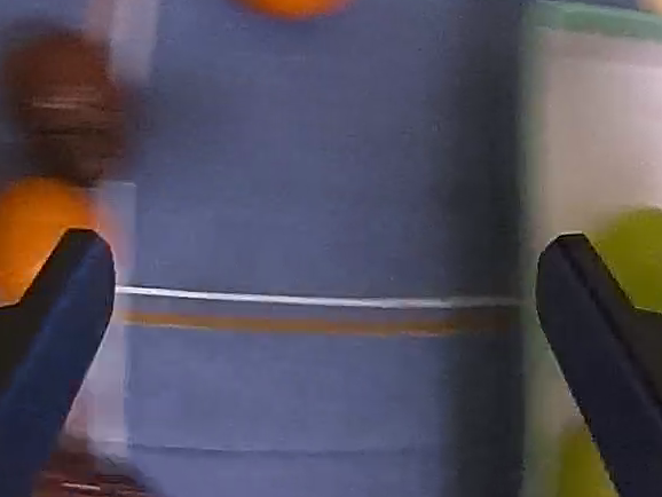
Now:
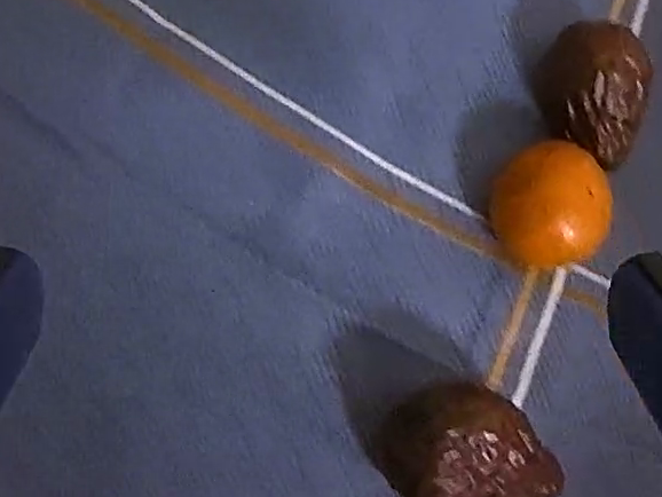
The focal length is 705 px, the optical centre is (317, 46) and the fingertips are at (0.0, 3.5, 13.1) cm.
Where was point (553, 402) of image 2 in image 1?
[154, 432]
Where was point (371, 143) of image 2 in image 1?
out of view
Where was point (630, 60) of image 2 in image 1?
[64, 66]
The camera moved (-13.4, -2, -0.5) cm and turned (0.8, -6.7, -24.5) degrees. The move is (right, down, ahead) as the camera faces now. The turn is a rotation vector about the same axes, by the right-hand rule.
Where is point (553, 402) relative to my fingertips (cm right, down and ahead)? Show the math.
Same point in image 1: (154, 432)
Lens distortion: too large to triangulate
Depth by eye ≈ 17.8 cm
Right of the camera ≈ 6.9 cm
Down from the camera ≈ 10.3 cm
From the fingertips = (right, down, depth) − fingertips = (6.9, 10.3, 17.8) − (0.0, 3.5, 13.1) = (6.9, 6.8, 4.7) cm
Between the fingers? no
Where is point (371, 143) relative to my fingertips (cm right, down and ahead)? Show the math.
Same point in image 1: out of view, so can't triangulate
Depth by eye ≈ 19.2 cm
Right of the camera = (x − centre x) × depth ÷ focal length = (371 − 317) × 19.2 ÷ 705 = 1.5 cm
Down from the camera = (y − centre y) × depth ÷ focal length = (143 − 46) × 19.2 ÷ 705 = 2.6 cm
From the fingertips = (right, down, depth) − fingertips = (1.5, 2.6, 19.2) − (0.0, 3.5, 13.1) = (1.5, -0.9, 6.1) cm
Between the fingers? no
